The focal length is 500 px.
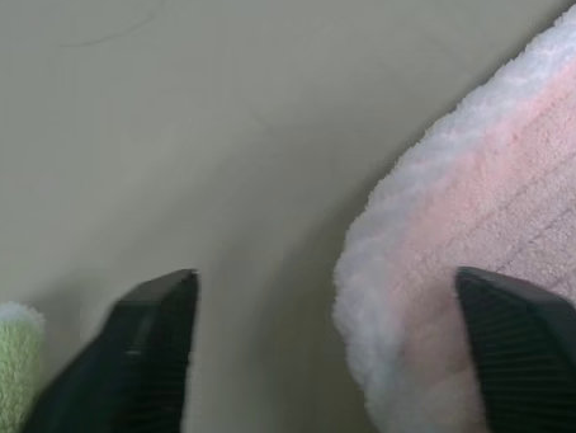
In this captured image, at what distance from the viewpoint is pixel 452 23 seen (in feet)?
0.52

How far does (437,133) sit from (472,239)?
0.03 m

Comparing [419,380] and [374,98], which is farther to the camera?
[374,98]

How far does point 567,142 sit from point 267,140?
8.7cm

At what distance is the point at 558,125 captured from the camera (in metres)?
0.12

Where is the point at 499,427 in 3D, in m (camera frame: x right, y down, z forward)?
(0.034, 0.034, 0.078)

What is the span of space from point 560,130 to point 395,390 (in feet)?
0.24

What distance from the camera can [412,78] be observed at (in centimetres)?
15.3

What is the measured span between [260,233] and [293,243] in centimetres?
1.3

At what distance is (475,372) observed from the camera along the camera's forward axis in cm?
9.3

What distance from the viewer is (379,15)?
171 millimetres

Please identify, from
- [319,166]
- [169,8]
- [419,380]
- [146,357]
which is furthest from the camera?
[169,8]

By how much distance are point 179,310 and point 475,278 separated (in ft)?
0.18

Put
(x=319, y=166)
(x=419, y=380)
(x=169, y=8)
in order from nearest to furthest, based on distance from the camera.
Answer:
(x=419, y=380) → (x=319, y=166) → (x=169, y=8)

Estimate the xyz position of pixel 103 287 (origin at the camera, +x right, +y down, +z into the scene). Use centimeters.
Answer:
(-6.0, 2.3, 16.0)

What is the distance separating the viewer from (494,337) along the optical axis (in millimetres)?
84

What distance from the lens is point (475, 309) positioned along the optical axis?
91mm

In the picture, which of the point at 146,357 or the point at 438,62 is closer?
the point at 146,357

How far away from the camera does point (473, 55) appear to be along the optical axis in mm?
146

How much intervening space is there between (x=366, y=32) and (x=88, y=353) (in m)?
0.14

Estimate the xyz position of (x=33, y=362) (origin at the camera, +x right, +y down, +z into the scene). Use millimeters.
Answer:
(-64, 37, 123)

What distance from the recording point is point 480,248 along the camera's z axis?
4.28 inches

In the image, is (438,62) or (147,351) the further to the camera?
(438,62)
